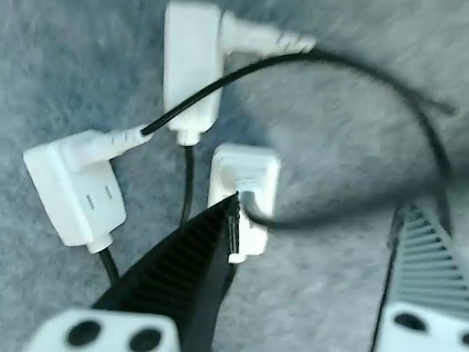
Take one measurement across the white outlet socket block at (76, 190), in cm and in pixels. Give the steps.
Physical span ≈ 6.1 cm
Edge pixels: (60, 139), (97, 251)
Apparent span = √((97 - 60)² + (251 - 139)²) = 118 px
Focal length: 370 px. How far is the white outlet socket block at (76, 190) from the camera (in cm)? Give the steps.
Depth = focal length × physical span / apparent span = 370 × 6.1 / 118 = 19.1 cm
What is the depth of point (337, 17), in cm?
16.5
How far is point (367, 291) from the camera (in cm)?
20.4
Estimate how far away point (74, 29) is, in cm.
18.2
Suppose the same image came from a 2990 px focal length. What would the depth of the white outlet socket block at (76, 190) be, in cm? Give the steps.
Depth = focal length × physical span / apparent span = 2990 × 6.1 / 118 = 154.6 cm
